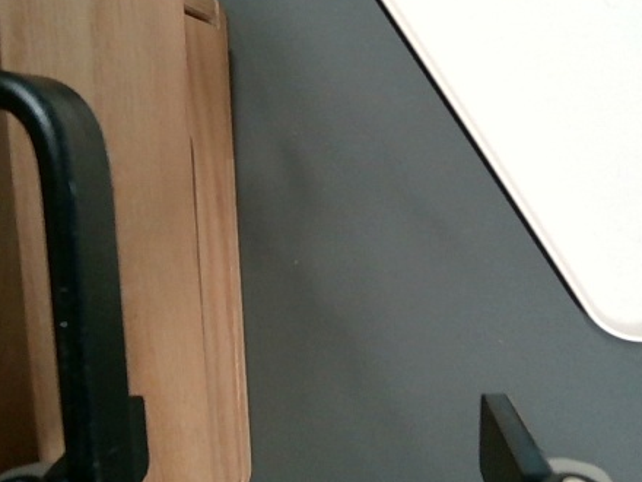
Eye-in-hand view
real distance the spot at (x=521, y=69) to the spot at (x=569, y=138):
5.1 cm
the spot at (x=539, y=47) distance from lens:
32.5 cm
the spot at (x=569, y=138) depth from viewpoint:
32.9 cm
camera proximity the spot at (x=455, y=447) vs the spot at (x=521, y=69):
the spot at (x=521, y=69)
the spot at (x=582, y=254) depth value:
33.9 cm
